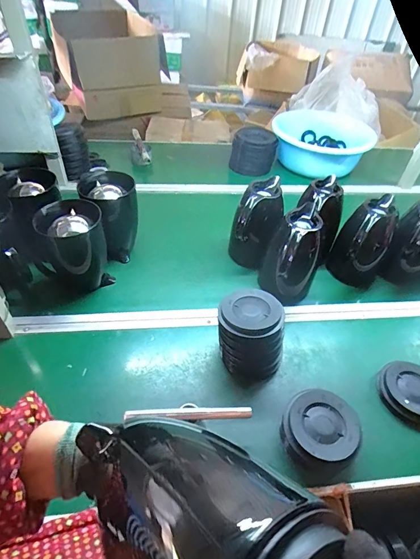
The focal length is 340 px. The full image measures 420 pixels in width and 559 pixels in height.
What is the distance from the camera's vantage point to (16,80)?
82.4 cm

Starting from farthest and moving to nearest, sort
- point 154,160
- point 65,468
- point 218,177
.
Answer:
point 218,177
point 154,160
point 65,468

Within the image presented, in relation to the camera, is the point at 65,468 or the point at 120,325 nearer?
the point at 65,468

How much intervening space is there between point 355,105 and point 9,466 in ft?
6.73

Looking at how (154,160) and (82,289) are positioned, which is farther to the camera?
(154,160)

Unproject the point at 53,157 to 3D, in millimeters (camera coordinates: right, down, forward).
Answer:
(-452, -352, 977)

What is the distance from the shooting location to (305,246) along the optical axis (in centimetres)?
74.3

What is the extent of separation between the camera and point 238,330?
1.945 feet

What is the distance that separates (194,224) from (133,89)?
1018 millimetres

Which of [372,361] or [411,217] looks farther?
[411,217]

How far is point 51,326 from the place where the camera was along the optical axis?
0.71 m

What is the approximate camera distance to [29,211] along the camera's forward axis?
0.70 m

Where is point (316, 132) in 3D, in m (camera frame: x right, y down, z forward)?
(0.447, -0.612, 1.411)

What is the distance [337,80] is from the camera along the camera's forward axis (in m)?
1.79

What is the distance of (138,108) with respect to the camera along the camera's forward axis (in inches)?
67.83

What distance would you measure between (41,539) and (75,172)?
0.95 meters

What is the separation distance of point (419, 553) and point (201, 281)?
25.11 inches

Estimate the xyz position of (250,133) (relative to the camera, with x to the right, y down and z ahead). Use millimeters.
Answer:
(141, -516, 1194)

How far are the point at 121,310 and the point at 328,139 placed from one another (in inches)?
45.50

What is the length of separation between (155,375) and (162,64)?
1.89m

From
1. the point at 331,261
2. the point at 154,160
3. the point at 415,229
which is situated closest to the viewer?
the point at 415,229

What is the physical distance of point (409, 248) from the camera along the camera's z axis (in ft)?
2.68

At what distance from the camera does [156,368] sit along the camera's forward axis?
0.66 meters
